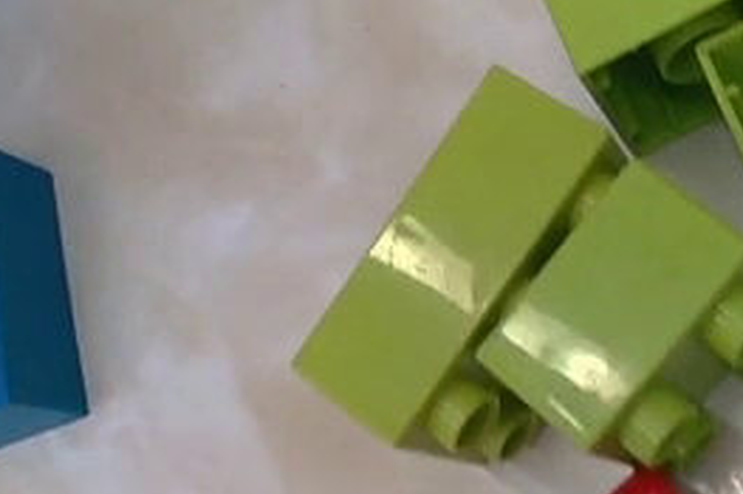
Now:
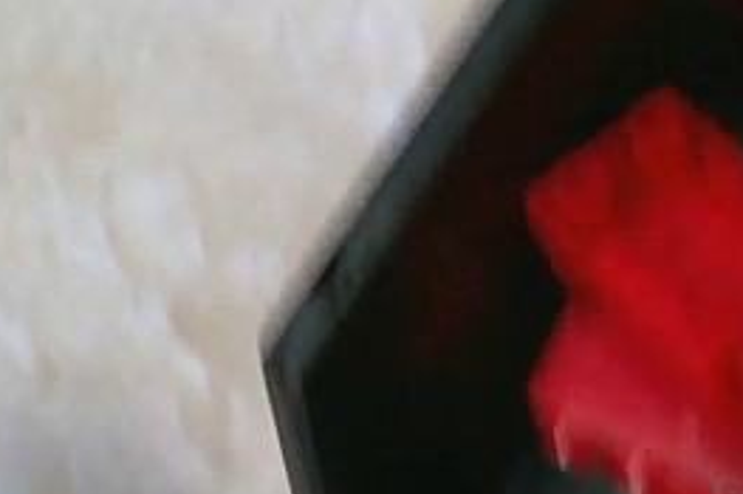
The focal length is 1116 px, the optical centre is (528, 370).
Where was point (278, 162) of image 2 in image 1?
out of view
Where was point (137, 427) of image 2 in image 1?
out of view
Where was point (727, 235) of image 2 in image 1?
out of view
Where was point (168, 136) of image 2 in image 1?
out of view
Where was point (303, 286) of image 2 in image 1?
out of view
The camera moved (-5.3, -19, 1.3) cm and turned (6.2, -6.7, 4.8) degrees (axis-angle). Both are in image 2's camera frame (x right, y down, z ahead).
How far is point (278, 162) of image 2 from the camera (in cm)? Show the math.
In image 1: out of view, so can't triangulate
Depth by eye ≈ 29.0 cm
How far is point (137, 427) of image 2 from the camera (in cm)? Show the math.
In image 1: out of view, so can't triangulate
Depth by eye ≈ 29.1 cm
